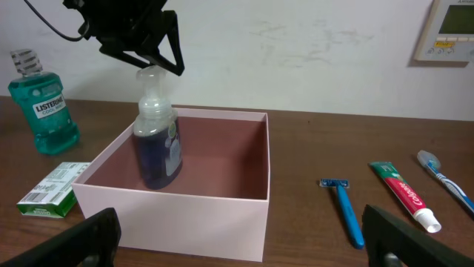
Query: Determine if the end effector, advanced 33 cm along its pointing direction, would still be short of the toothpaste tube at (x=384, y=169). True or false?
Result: false
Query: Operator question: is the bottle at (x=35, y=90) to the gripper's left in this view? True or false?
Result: true
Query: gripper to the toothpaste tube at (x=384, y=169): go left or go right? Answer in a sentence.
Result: In the photo, the toothpaste tube at (x=384, y=169) is found to the right of the gripper.
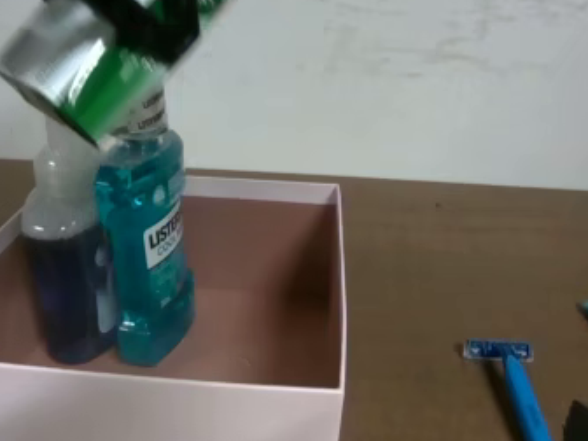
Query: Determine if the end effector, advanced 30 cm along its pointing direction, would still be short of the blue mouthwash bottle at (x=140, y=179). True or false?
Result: false
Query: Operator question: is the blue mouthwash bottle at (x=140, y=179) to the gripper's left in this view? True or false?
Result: true
